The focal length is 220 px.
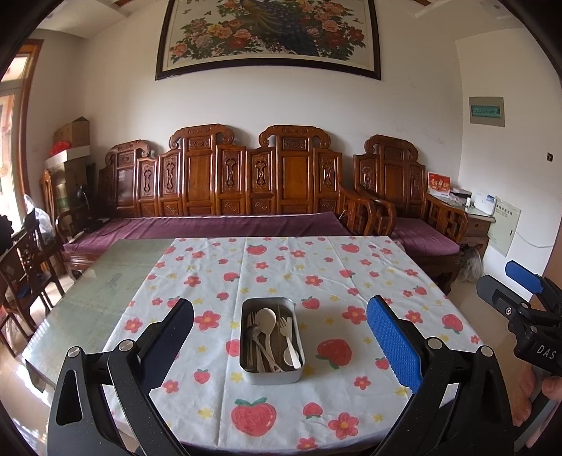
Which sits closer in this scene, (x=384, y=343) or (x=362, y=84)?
(x=384, y=343)

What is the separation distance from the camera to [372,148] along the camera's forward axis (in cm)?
147.6

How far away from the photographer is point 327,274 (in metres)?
0.701

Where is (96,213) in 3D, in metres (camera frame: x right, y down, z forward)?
(-1.621, -0.223, 1.383)

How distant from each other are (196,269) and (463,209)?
5.718 ft

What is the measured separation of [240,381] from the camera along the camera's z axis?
355 mm

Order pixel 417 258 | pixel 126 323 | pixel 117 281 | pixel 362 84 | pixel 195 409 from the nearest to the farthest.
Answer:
pixel 195 409 < pixel 126 323 < pixel 117 281 < pixel 417 258 < pixel 362 84

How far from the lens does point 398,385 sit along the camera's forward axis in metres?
0.321

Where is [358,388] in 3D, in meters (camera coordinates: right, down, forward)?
(0.155, 0.297, 0.333)

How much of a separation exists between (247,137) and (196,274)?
1.171 m

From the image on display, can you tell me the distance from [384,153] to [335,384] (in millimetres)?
1652

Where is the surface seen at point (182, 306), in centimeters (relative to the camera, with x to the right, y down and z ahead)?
(-5.0, 3.4, 9.8)

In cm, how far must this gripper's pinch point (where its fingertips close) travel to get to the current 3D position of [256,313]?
41.5

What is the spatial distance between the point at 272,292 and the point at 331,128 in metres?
1.357

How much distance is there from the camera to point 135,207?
1.483 meters

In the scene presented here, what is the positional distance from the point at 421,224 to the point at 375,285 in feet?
3.732

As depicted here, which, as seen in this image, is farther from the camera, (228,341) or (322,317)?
(322,317)

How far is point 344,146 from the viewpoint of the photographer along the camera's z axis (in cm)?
150.7

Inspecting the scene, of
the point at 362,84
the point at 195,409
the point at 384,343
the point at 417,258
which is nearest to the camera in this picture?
the point at 384,343

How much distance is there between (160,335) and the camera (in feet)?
0.244

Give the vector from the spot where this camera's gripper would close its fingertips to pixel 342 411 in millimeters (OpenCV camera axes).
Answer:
(115, 283, 159)

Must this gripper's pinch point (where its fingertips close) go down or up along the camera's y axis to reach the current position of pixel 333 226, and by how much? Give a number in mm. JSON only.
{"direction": "up", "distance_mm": 113}

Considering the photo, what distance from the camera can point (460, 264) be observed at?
1146 mm

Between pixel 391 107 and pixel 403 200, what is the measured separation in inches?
31.23

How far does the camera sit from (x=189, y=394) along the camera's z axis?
31.1 centimetres

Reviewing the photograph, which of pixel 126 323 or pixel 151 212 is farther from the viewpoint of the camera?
pixel 151 212

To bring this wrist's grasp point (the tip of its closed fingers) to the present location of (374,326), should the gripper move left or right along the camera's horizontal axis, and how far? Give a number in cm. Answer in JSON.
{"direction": "right", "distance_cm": 5.0}
